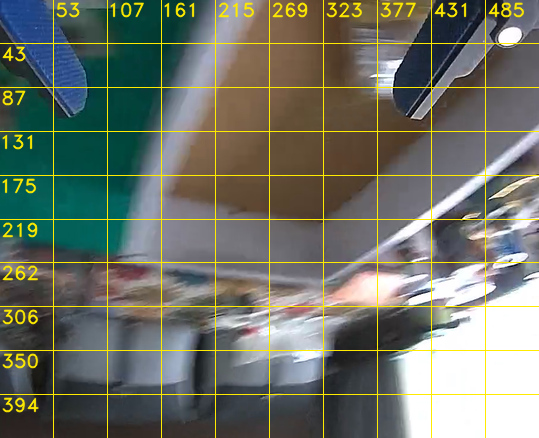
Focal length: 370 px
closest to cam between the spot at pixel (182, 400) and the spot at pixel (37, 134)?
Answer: spot at pixel (37, 134)
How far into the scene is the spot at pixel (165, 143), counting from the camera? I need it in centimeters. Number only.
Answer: 27.8
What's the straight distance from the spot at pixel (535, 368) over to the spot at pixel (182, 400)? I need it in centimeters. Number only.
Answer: 168.5
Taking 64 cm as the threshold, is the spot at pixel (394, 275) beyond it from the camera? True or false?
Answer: True.
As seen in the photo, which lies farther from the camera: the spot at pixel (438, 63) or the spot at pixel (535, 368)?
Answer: spot at pixel (535, 368)
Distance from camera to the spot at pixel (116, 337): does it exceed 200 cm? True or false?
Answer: False.
